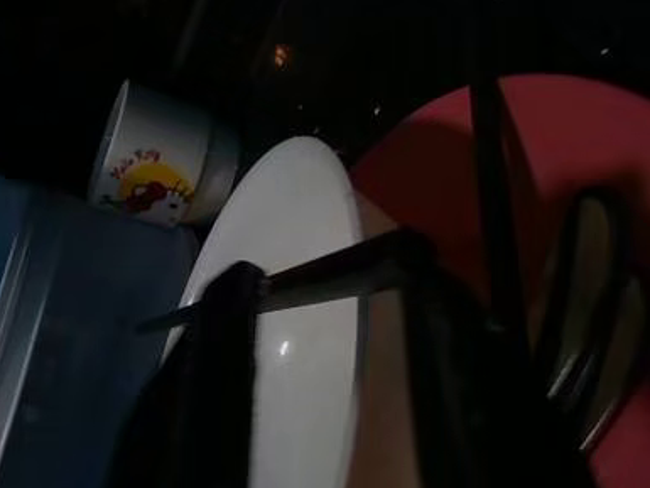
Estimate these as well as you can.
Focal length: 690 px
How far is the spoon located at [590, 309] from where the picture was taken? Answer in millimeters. 142 mm, roughly.
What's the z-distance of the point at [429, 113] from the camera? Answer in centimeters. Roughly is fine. Its depth is about 21 cm.
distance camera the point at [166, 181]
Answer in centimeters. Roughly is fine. It's about 44 cm away.
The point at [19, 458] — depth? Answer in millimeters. 377 mm, roughly.
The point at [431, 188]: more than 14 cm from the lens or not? Yes.
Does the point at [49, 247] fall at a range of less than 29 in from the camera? Yes.
